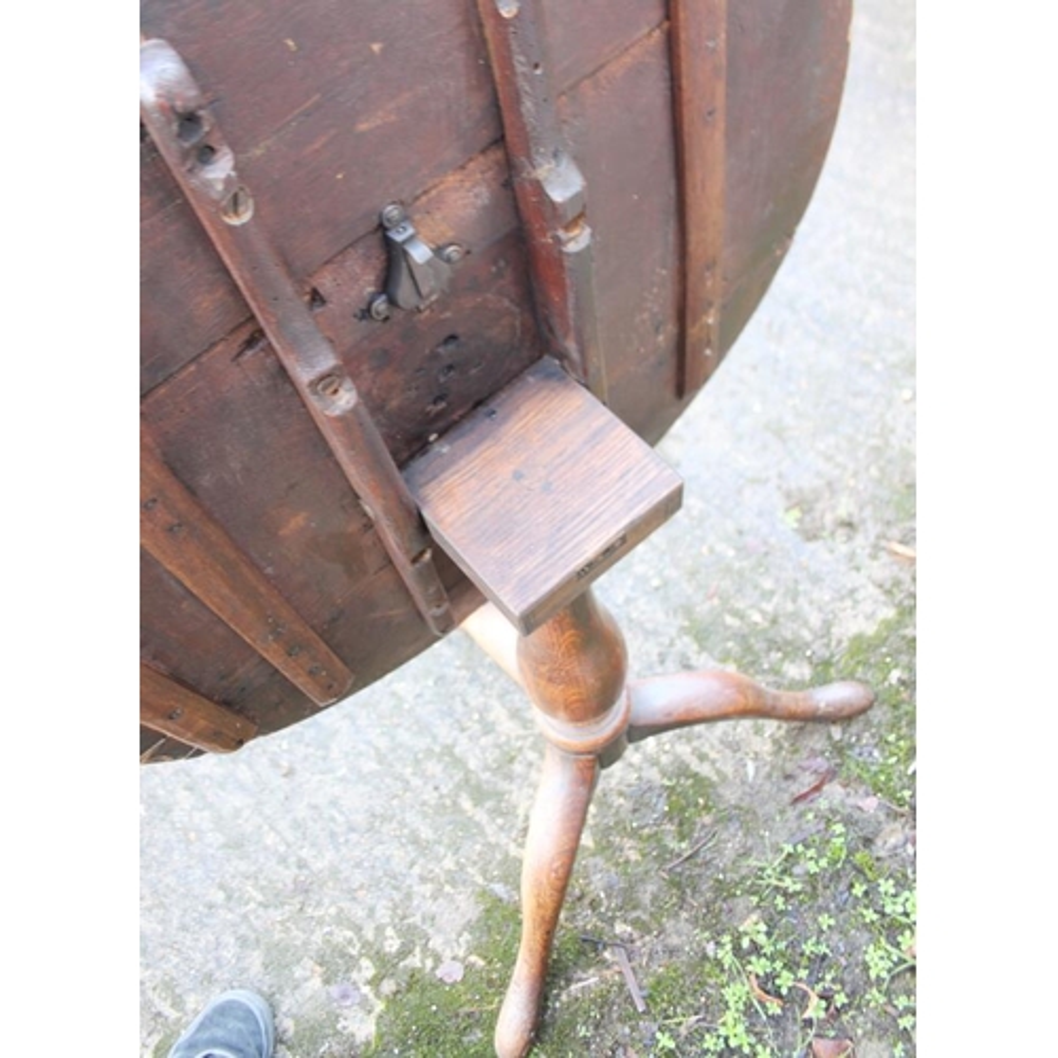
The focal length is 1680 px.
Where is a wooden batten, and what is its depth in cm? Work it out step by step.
Position in the image: (284, 316)
Endpoints: (140, 49), (449, 629)
Apparent size = sqrt((449 - 140)**2 + (629 - 49)**2) = 657 px
Real size ~ 41.8 cm
Distance = focal length * real size / apparent size = 1680 * 41.8 / 657 = 106.9 cm
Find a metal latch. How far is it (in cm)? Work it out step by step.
Position in the image: (411, 267)
Endpoints: (405, 210), (409, 307)
Apparent size = sqrt((409 - 405)**2 + (307 - 210)**2) = 97 px
Real size ~ 6.7 cm
Distance = focal length * real size / apparent size = 1680 * 6.7 / 97 = 116.0 cm
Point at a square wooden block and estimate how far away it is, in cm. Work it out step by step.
Position in the image: (540, 494)
Endpoints: (430, 527), (663, 460)
Apparent size = sqrt((663 - 430)**2 + (527 - 460)**2) = 242 px
Real size ~ 18.5 cm
Distance = focal length * real size / apparent size = 1680 * 18.5 / 242 = 128.4 cm
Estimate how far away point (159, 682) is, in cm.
124.2
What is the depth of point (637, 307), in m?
1.385
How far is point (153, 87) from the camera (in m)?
0.945
